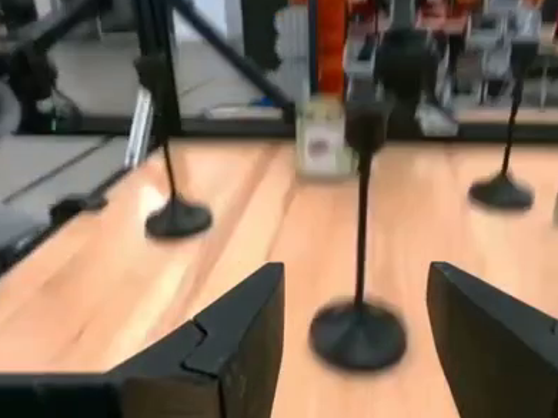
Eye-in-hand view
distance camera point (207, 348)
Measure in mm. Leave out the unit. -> 66
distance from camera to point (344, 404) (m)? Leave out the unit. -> 0.273
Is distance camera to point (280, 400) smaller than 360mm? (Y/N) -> Y.
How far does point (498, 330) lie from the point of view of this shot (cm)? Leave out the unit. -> 7.1
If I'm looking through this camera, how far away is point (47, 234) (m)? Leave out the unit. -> 0.487
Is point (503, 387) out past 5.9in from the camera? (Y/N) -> N.
